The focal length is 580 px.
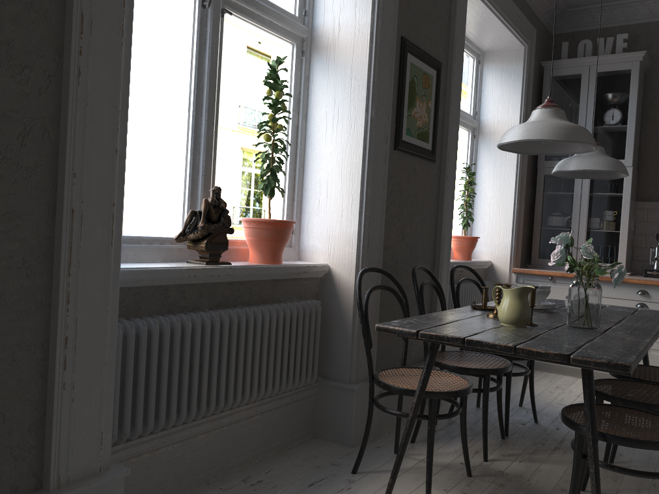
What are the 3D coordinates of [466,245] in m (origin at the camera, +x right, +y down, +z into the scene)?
(1.12, -0.01, 4.67)

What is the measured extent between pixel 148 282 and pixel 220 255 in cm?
41

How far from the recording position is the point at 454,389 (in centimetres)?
240

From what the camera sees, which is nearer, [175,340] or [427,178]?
[175,340]

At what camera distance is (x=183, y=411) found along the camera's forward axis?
2.18 metres

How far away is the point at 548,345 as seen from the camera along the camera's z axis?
195 cm

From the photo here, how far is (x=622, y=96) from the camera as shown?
4.86m

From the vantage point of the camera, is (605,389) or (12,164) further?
(605,389)

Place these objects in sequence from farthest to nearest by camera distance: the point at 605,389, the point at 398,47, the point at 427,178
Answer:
the point at 427,178, the point at 398,47, the point at 605,389

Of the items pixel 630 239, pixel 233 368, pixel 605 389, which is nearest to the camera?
pixel 233 368

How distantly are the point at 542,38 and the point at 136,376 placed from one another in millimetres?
4871

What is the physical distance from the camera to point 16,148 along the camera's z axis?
1.52 metres

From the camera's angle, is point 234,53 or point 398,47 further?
point 234,53

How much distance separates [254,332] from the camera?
8.26 feet

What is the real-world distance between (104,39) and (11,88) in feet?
0.99

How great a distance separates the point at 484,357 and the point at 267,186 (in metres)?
1.49

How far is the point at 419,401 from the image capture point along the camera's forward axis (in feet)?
7.35

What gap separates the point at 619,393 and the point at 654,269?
105 inches

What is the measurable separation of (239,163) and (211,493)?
5.89 meters

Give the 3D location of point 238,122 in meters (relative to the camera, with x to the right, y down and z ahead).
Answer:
(-1.20, -1.65, 7.71)

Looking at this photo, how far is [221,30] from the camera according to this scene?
259 cm

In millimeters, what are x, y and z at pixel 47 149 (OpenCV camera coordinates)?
(-756, -262, 1583)

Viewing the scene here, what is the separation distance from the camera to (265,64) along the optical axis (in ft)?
26.5
